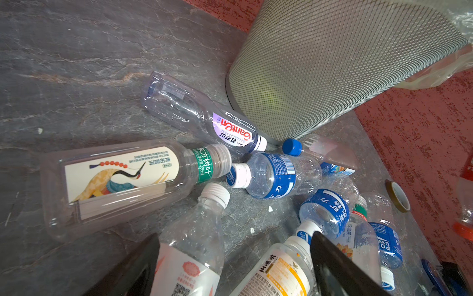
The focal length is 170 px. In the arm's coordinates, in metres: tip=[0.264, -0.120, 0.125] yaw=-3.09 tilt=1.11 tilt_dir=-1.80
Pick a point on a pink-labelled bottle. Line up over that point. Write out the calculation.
Pink-labelled bottle: pixel (189, 255)
Going straight down, the gripper lands at: (199, 249)
Error right in the picture ≈ -0.008 m
Error up in the picture ≈ -0.005 m
Picture right, in the arm's axes = (cos(yaw), sin(yaw)) = (cos(-3.09), sin(-3.09)) = (-0.999, -0.052)
Picture up, in the arm's axes = (-sin(yaw), cos(yaw)) = (0.052, -0.999)
Move = error right · picture right + error up · picture up = -0.008 · (-0.999, -0.052) + (-0.005) · (0.052, -0.999) = (0.008, 0.005) m
New position = tip + move = (0.264, -0.120) + (0.008, 0.005) = (0.272, -0.115) m
Distance to move = √(0.008² + 0.005²) = 0.009 m
Lined up to begin with (within 0.02 m)? 0.009 < 0.02, so yes
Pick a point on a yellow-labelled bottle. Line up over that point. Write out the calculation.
Yellow-labelled bottle: pixel (278, 271)
Going straight down, the gripper lands at: (199, 249)
Error right in the picture ≈ 0.093 m
Error up in the picture ≈ -0.017 m
Picture right, in the arm's axes = (cos(yaw), sin(yaw)) = (cos(-3.09), sin(-3.09)) = (-0.999, -0.052)
Picture up, in the arm's axes = (-sin(yaw), cos(yaw)) = (0.052, -0.999)
Move = error right · picture right + error up · picture up = 0.093 · (-0.999, -0.052) + (-0.017) · (0.052, -0.999) = (-0.094, 0.012) m
New position = tip + move = (0.264, -0.120) + (-0.094, 0.012) = (0.170, -0.108) m
Distance to move = √((-0.094)² + 0.012²) = 0.095 m
Lined up to begin with (within 0.02 m)? 0.095 ≥ 0.02, so no
